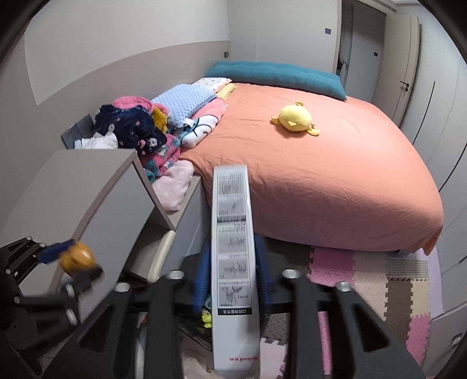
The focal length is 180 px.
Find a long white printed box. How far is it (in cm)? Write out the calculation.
Location: (233, 256)
Edges: (211, 267), (255, 266)
Apparent span = sqrt((255 - 211)**2 + (267 - 266)**2) = 44 px
Physical span ~ 2.4 cm
Depth = focal length * physical span / apparent span = 180 * 2.4 / 44 = 9.8 cm
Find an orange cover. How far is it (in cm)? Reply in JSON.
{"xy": [321, 175], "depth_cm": 66.5}
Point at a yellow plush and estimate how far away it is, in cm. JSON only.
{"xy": [295, 118], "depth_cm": 80.7}
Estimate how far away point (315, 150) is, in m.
0.762
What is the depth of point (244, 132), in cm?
85.1
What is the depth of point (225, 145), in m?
0.779
